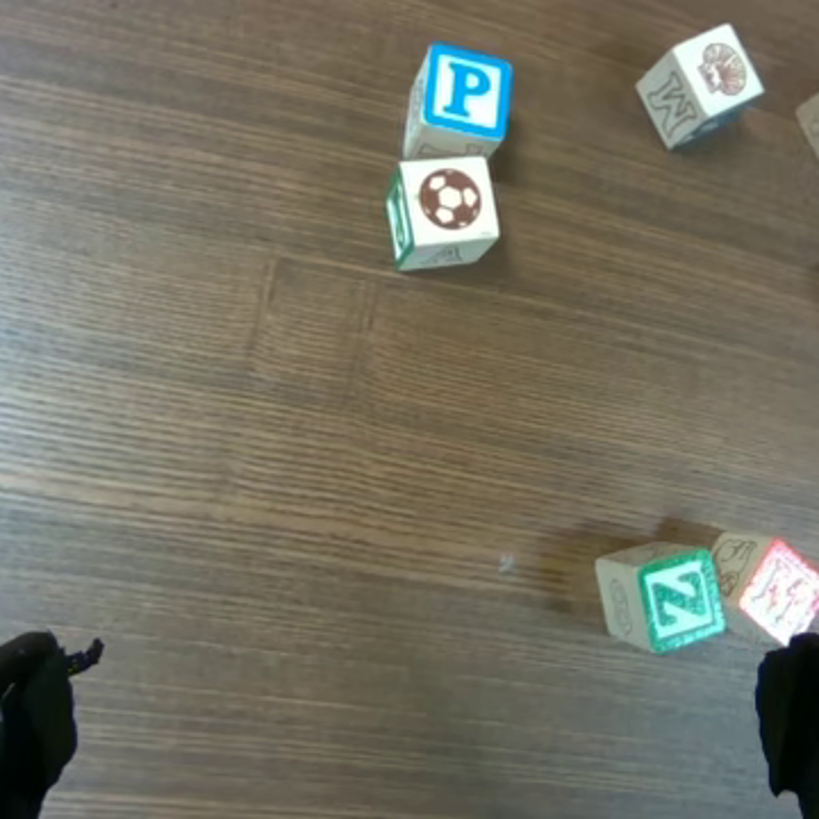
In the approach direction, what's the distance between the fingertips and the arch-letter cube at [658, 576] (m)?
0.129 m
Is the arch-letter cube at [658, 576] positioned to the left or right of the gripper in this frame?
right
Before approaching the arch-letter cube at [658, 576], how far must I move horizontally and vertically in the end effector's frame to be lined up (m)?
right by 0.079 m, down by 0.088 m
